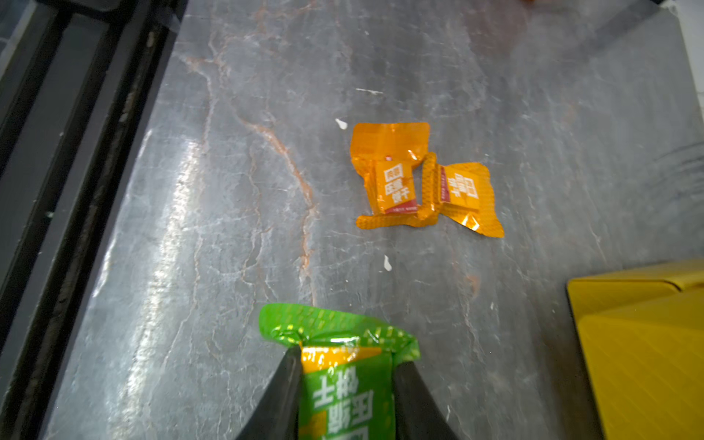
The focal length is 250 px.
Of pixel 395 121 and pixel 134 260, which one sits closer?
pixel 134 260

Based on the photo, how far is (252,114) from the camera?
19.3cm

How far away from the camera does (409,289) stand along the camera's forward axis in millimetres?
200

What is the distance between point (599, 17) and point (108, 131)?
0.605m

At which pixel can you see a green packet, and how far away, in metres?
[343, 396], 0.078 metres

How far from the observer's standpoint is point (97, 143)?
0.160 metres

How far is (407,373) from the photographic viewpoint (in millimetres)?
77

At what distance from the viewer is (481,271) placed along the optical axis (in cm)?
22.1

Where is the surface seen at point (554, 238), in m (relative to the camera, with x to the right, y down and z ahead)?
(0.217, 0.018, 0.253)

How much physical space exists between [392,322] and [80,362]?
0.194m

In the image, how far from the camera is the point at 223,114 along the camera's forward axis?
0.187m

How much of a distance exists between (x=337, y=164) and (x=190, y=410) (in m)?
0.182

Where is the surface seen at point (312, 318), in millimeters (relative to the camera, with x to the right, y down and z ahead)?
(-12, 36, 95)

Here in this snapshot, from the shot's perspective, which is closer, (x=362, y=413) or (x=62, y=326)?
(x=362, y=413)

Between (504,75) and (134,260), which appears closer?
(134,260)

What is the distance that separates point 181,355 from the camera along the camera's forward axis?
15.2 centimetres

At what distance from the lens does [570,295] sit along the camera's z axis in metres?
0.235

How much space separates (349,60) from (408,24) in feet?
0.280
